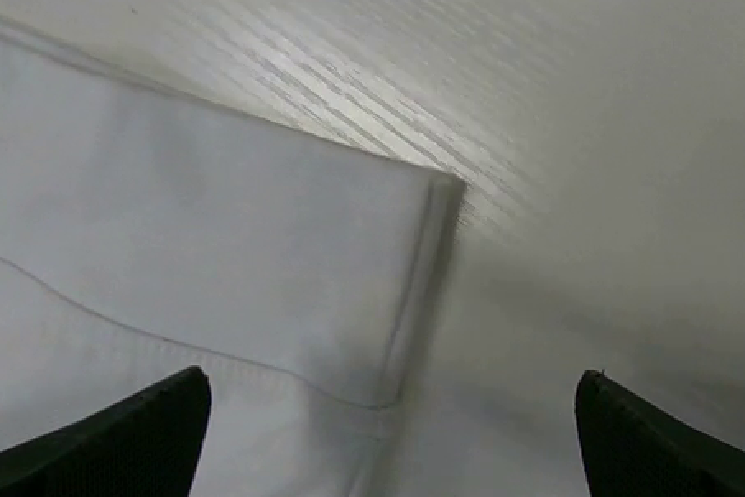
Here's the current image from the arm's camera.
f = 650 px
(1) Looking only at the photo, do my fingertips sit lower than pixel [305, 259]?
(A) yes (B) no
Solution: A
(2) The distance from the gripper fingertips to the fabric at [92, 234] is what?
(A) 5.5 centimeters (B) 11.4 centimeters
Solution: B
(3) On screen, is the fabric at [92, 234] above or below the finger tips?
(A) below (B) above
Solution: B
